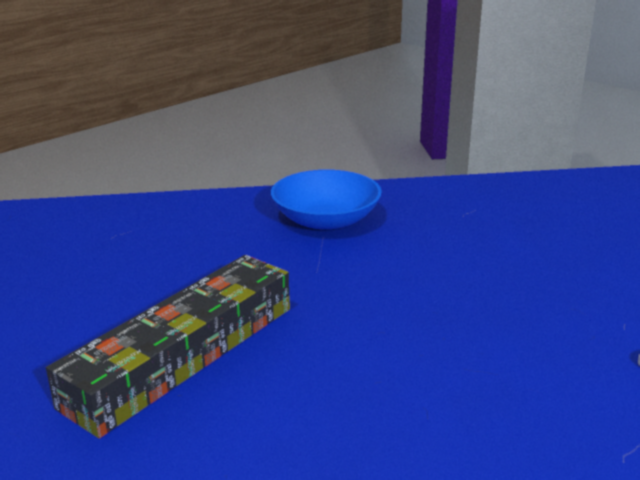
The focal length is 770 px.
Input: Can I get the width of the box at (166, 344)? Roughly is fine.
Output: I'd estimate 57 mm.
Input: What's the camera depth reading for the bowl at (326, 197)? Roughly is fine.
Output: Its depth is about 786 mm.
Input: How long would the box at (166, 344) be if I held it up to a ruler? Roughly is fine.
Output: Around 191 mm long.
